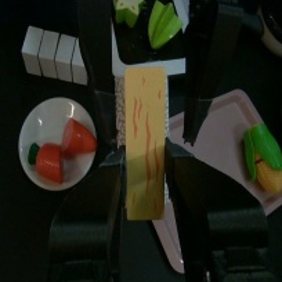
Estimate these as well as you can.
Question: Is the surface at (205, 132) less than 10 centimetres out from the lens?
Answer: No

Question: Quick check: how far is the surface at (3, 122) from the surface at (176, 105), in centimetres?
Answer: Straight line: 23.9 centimetres.

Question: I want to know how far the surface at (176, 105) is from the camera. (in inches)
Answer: Looks like 13.1 inches.

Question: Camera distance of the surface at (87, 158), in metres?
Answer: 0.266 metres from the camera.

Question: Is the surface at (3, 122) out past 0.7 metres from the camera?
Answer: No

